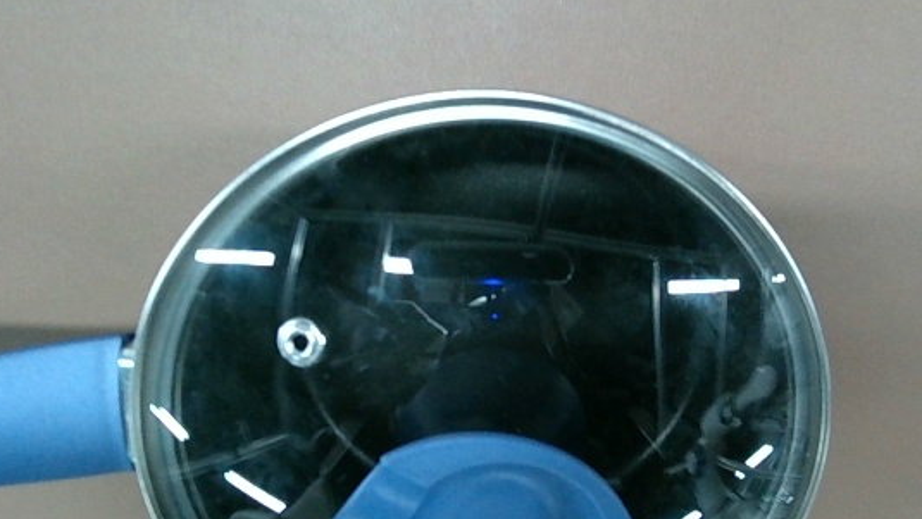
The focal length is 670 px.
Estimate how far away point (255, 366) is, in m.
0.163
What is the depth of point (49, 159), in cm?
22.1
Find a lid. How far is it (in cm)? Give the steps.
Location: (517, 264)
Endpoints: (156, 281), (819, 472)
Apparent span = √((819 - 156)² + (472 - 281)²) = 690 px
True span ≈ 16.8 cm
Distance from the camera = focal length × true span / apparent span = 670 × 16.8 / 690 = 16.3 cm
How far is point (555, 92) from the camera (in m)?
0.224
